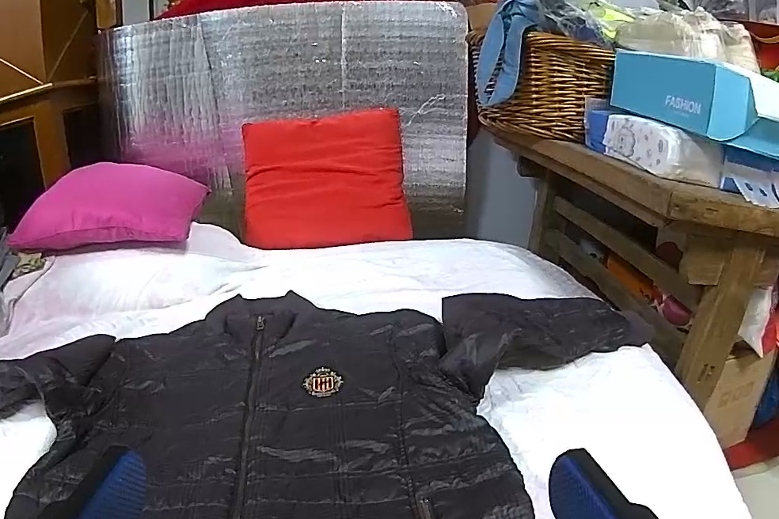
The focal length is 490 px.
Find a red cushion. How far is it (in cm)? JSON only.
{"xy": [324, 181], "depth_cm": 117.6}
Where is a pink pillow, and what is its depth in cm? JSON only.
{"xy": [104, 202], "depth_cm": 87.4}
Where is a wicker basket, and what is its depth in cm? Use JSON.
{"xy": [561, 70], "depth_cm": 79.7}
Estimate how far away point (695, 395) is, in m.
0.73
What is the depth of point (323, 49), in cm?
115.7
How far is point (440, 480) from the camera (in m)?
0.44
